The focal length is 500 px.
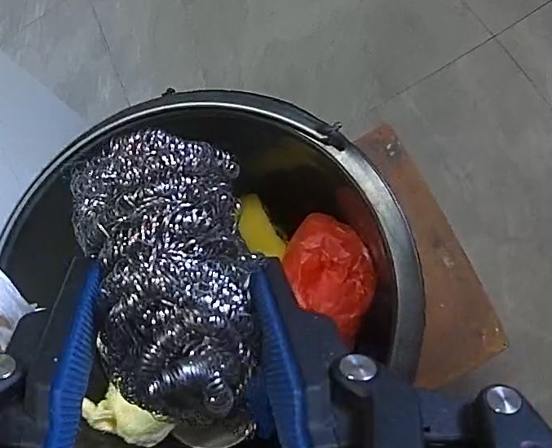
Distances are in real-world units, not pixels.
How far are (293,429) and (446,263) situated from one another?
1.356 ft

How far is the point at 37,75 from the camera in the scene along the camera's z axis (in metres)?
1.184

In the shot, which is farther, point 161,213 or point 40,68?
point 40,68

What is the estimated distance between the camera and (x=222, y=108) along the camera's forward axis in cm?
26.0

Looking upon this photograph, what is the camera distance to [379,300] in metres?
0.263

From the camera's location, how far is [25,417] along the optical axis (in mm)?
66

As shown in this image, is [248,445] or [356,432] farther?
[248,445]

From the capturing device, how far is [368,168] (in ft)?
0.787

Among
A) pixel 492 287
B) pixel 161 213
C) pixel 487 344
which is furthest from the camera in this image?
pixel 492 287

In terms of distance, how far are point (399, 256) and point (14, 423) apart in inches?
7.36

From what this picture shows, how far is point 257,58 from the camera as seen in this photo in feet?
3.465

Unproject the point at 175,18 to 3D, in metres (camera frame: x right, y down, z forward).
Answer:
(-0.236, -0.501, 1.130)

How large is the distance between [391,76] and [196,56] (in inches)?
17.47

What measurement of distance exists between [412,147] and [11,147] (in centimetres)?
70.5

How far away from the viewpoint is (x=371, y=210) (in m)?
0.235

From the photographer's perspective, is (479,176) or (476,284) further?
(479,176)

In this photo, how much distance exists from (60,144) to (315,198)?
59.7 cm

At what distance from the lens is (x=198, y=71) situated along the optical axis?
3.538 feet

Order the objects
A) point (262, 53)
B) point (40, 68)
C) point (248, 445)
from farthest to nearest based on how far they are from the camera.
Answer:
point (40, 68) > point (262, 53) > point (248, 445)

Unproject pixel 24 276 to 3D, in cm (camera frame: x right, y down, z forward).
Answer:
(-15.3, 3.7, 28.1)

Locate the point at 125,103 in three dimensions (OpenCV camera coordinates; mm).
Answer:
(-345, -279, 1097)

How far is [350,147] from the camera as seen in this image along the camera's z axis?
0.796 ft
